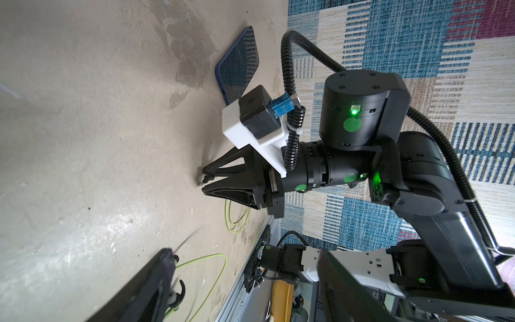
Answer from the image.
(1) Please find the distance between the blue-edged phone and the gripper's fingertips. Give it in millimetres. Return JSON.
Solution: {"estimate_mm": 271}
